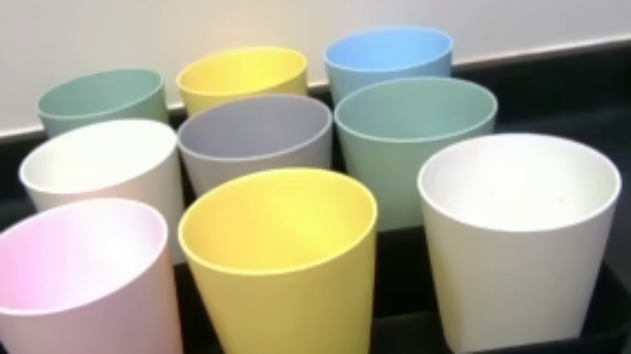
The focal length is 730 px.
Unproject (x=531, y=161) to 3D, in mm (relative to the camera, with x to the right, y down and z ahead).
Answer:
(88, -6, 300)

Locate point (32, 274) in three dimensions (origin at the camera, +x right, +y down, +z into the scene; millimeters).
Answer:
(-113, 39, 283)

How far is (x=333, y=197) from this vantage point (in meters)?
0.290

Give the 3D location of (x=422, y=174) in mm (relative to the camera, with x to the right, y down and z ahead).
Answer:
(42, 0, 288)

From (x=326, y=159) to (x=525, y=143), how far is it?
0.313 feet

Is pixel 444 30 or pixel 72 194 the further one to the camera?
pixel 444 30

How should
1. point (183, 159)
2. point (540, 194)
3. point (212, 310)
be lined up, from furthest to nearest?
point (183, 159)
point (540, 194)
point (212, 310)

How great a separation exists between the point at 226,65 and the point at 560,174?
0.787 feet

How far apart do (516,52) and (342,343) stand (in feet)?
1.066

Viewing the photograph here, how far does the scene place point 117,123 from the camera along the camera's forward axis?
0.385 metres

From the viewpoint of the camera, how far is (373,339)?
331 millimetres

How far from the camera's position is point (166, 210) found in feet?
1.145

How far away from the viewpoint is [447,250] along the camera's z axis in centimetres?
27.5

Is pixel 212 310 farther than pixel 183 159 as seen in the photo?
No

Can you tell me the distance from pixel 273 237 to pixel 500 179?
9.8 centimetres

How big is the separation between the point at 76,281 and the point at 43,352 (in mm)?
54

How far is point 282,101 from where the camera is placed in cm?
37.9

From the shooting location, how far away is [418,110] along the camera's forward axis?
381 mm

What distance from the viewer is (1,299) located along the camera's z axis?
0.266m

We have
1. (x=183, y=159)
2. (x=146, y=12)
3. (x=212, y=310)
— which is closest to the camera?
(x=212, y=310)

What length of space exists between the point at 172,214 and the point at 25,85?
0.211 meters

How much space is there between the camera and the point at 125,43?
492mm

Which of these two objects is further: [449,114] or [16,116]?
[16,116]
